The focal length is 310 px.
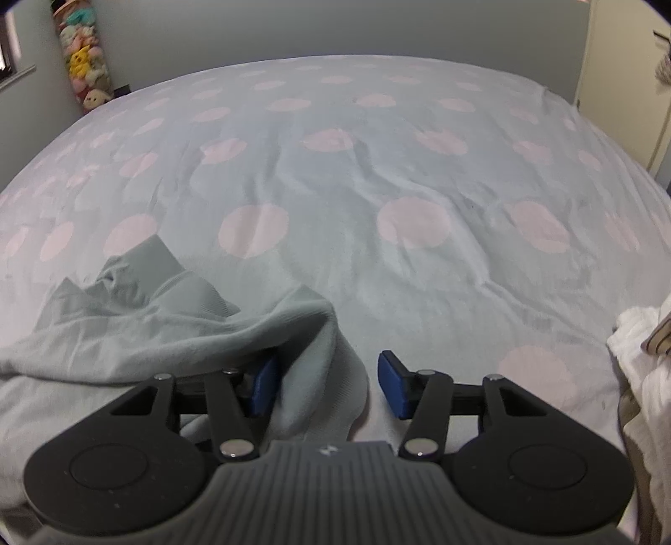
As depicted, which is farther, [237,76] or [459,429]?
[237,76]

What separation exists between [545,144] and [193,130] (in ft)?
1.948

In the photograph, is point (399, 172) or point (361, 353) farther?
point (399, 172)

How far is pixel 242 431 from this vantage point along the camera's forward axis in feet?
0.208

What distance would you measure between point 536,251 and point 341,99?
41.8 centimetres

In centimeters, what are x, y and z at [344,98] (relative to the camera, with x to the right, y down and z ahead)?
(2.4, -33.0, 49.5)

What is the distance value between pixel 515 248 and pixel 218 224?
28.2 cm

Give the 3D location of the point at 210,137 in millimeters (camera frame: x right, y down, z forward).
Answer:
(-187, -223, 423)

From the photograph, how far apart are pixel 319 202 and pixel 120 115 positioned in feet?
2.483

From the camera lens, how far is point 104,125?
23.45 inches

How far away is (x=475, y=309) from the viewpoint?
216 millimetres

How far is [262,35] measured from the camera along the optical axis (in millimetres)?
1287

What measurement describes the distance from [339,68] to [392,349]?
2.462ft

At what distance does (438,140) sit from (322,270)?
273 mm

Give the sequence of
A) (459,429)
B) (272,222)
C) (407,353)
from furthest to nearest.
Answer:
(272,222) → (407,353) → (459,429)

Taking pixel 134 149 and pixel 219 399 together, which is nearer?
pixel 219 399

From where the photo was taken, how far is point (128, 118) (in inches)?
23.01

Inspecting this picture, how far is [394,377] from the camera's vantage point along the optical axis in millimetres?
105

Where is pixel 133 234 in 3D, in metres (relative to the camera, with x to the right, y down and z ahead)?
(-0.216, -0.051, 0.290)

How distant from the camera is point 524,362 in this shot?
18.6cm

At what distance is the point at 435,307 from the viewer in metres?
0.218

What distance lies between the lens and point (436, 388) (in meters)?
0.085

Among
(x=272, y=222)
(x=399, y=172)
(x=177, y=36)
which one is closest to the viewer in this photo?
(x=272, y=222)
